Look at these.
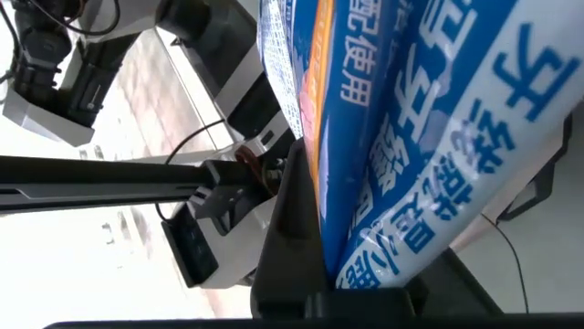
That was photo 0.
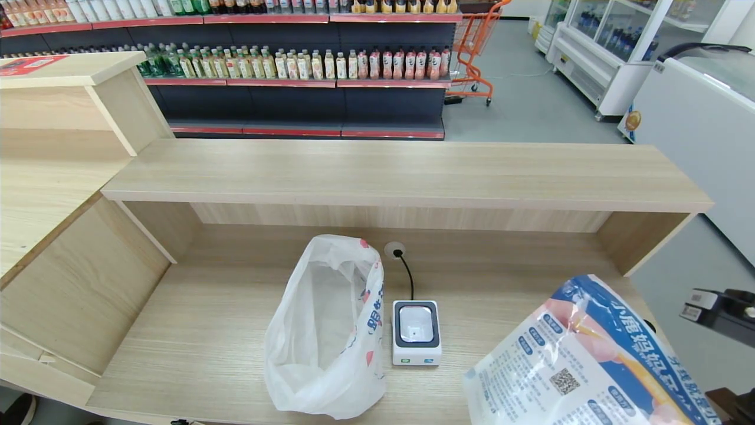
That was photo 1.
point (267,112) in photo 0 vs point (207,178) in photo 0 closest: point (207,178) in photo 0
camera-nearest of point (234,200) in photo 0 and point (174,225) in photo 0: point (234,200) in photo 0
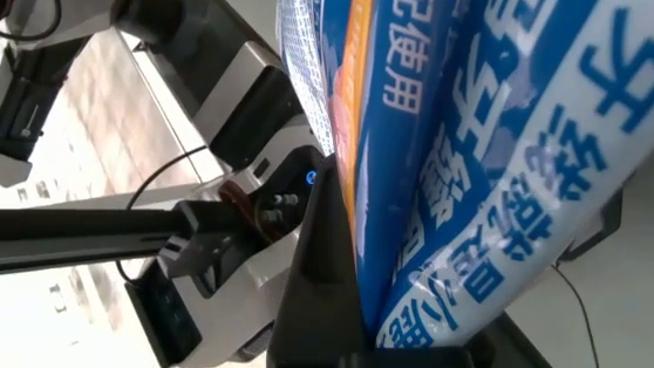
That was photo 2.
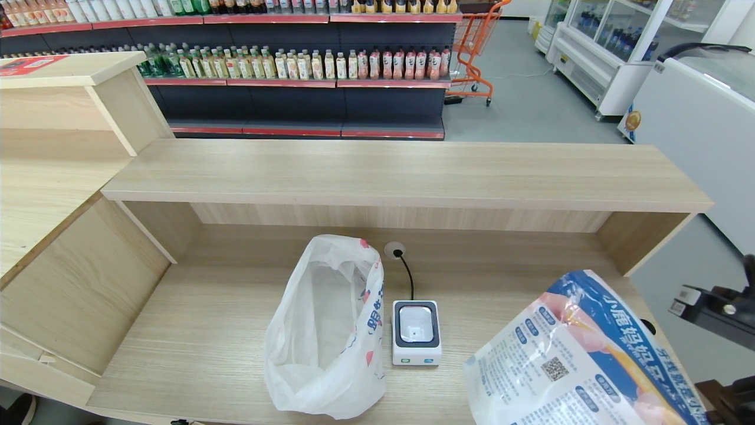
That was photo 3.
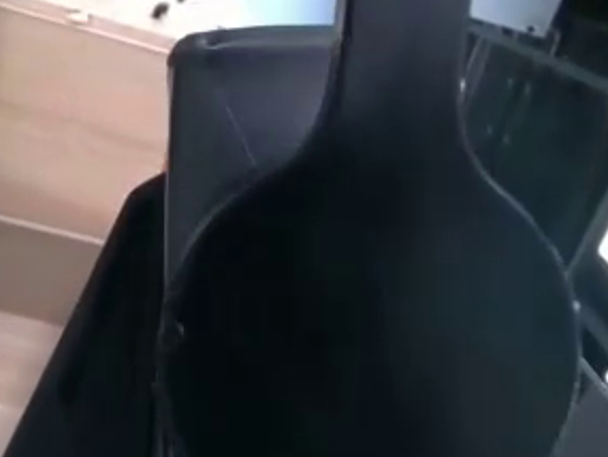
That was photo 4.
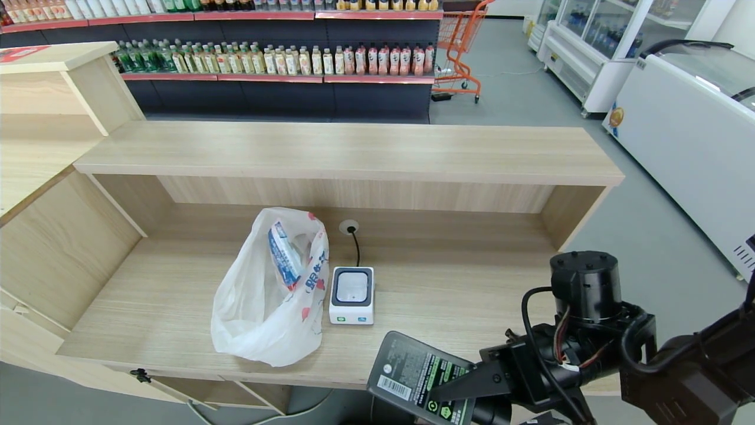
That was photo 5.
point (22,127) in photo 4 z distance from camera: 87 centimeters
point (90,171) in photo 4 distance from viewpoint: 90 centimeters
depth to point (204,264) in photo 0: 53 centimeters
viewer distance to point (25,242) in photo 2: 26 centimeters
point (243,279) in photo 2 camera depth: 45 centimeters
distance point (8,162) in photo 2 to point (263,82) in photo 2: 40 centimeters
